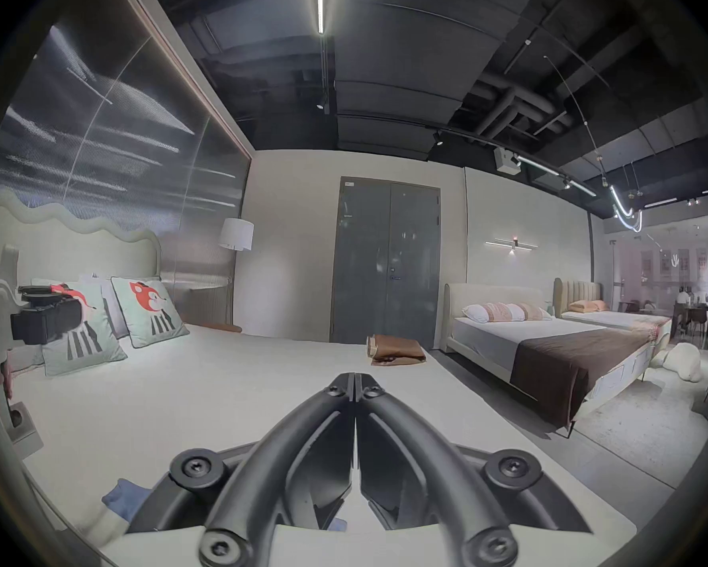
- Seen from the camera, which is farther off, the spot at <475, 345> or the spot at <241, 266>?
= spot at <241, 266>
- Say the depth of the spot at <200, 441>. Use meters.
= 0.36
- What is the true 3D distance from the spot at <192, 441> to the spot at <200, 441>? Use meters.
= 0.02
- Is it the spot at <192, 441> or the spot at <356, 269> that's closer to the camera?
= spot at <192, 441>
